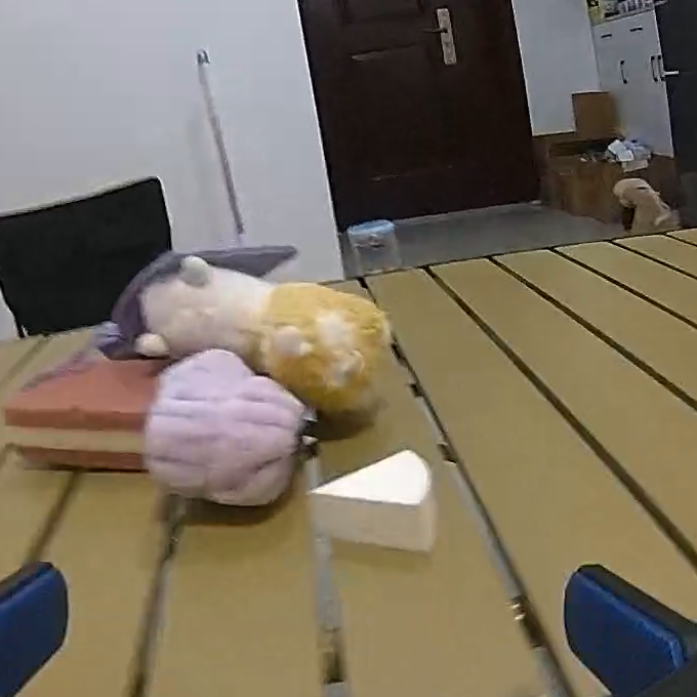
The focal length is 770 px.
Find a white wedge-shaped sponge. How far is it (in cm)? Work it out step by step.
Pixel: (376, 500)
Opposite edges: (312, 502), (436, 502)
Size in the image = 436 − 312 = 124 px
Actual size ≈ 4.5 cm
Depth = focal length × actual size ÷ size in the image = 770 × 4.5 ÷ 124 = 27.9 cm
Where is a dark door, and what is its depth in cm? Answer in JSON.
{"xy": [405, 32], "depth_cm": 370.9}
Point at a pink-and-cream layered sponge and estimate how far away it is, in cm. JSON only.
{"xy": [77, 423], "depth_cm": 35.5}
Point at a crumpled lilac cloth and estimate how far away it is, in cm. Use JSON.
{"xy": [226, 428], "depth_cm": 28.0}
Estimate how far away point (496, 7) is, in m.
3.66
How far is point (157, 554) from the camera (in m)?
0.28
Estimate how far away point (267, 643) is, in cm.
22.3
